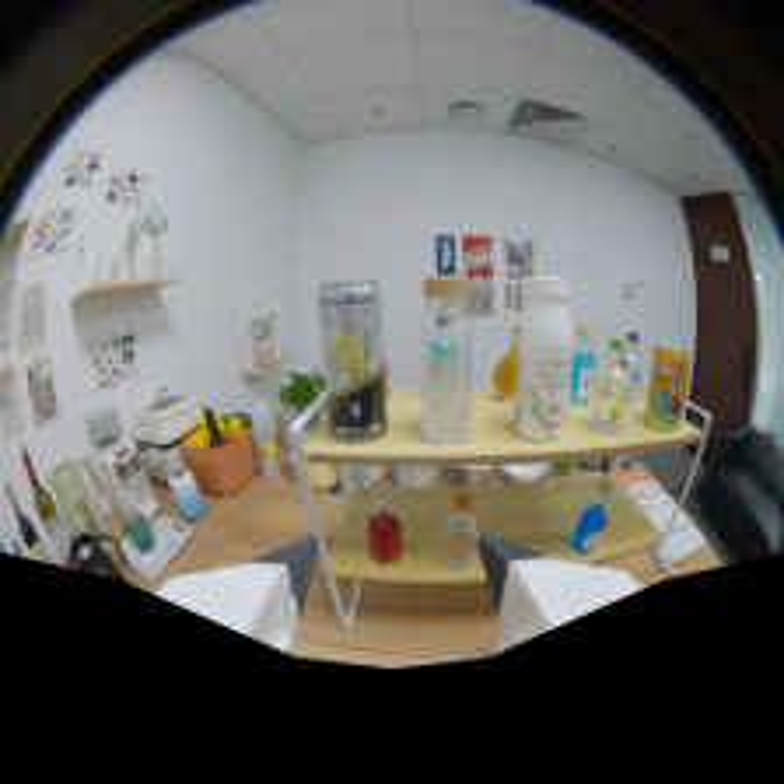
### The large white bottle at (544, 341) sits toward which compass direction, west or east, if this photo was taken with the camera level and looking south?
west

### Wiping the photo from its right edge toward its left edge, which gets reached sooner, the red bottle at (386, 533) or the large white bottle at (544, 341)?
the large white bottle

### Suppose the camera were aimed squarely at the blue bottle at (593, 523). Which way, right or left, should it pan to center the red bottle at (386, 533)?
left

